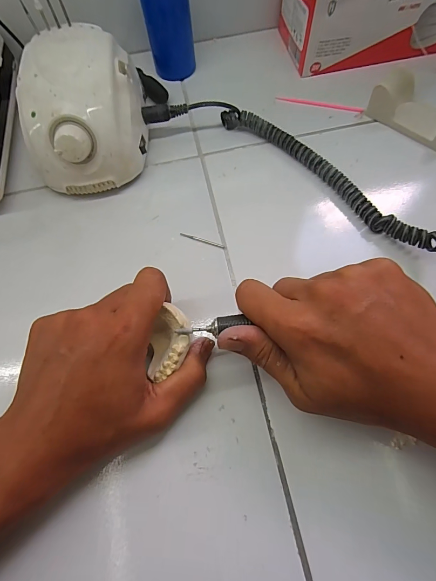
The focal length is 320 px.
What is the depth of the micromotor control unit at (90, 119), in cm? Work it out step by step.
Edge pixels: (82, 23), (82, 194)
True size ≈ 16.1 cm
Size in the image = 194 − 23 = 171 px
Distance = focal length × true size / size in the image = 320 × 16.1 / 171 = 30.1 cm
